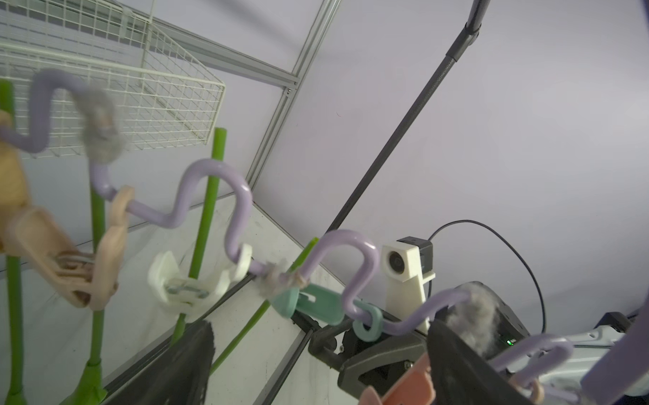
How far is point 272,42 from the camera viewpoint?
1.829ft

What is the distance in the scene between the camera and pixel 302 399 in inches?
18.10

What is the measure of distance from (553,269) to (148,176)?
0.961 meters

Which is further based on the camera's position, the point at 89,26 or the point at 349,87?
the point at 349,87

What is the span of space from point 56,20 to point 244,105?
1.227 ft

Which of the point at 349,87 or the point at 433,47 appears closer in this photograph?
the point at 433,47

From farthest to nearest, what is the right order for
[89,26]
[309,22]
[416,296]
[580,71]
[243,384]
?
[309,22]
[580,71]
[243,384]
[89,26]
[416,296]

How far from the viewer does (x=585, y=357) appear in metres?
0.320

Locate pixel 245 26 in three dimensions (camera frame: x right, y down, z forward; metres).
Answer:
(-0.158, -0.331, 0.471)

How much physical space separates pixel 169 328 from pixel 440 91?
0.751m

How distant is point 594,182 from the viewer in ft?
1.724

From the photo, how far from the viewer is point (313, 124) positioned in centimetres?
73.7

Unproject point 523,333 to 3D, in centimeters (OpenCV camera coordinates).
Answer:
(20.4, 12.6, 24.9)

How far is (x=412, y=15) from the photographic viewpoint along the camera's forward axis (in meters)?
0.573

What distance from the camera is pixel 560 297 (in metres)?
0.602

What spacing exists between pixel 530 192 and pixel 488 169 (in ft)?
0.335

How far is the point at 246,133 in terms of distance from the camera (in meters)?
0.693

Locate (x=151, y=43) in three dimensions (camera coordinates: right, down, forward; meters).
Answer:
(-0.243, -0.209, 0.330)

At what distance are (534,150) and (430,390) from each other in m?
0.625

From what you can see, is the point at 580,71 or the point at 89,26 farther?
the point at 580,71

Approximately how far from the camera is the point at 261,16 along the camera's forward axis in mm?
489

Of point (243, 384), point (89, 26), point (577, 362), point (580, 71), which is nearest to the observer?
point (89, 26)

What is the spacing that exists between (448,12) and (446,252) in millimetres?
560
